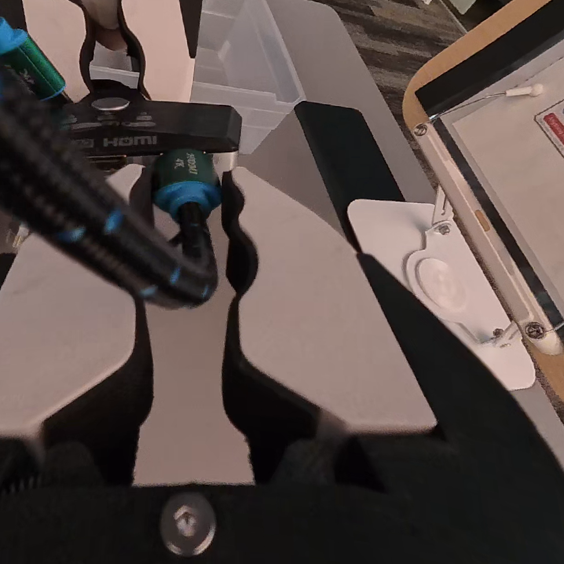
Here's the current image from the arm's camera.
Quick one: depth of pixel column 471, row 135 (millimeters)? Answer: about 432 millimeters
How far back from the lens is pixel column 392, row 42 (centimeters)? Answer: about 256.0 centimeters
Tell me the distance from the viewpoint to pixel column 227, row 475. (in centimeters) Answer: about 36.8 centimeters
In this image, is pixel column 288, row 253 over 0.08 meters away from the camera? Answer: yes
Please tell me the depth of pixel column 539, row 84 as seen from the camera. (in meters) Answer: about 0.401 meters
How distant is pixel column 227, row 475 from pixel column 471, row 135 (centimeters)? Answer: about 34.5 centimeters
